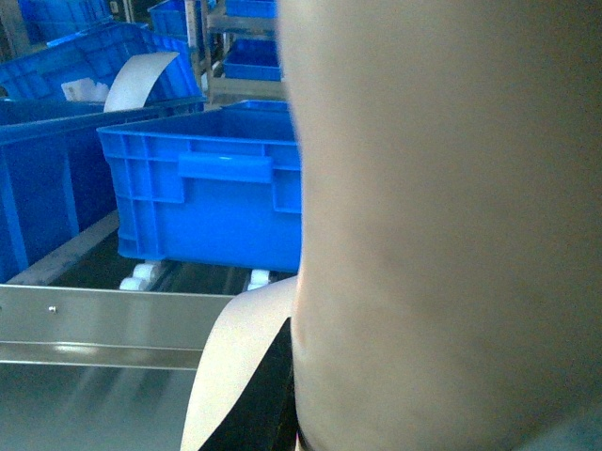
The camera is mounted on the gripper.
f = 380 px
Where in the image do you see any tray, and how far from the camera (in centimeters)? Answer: <230, 214>, 43 cm
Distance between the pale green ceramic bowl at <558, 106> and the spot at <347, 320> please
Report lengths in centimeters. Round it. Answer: no pale green ceramic bowl in view
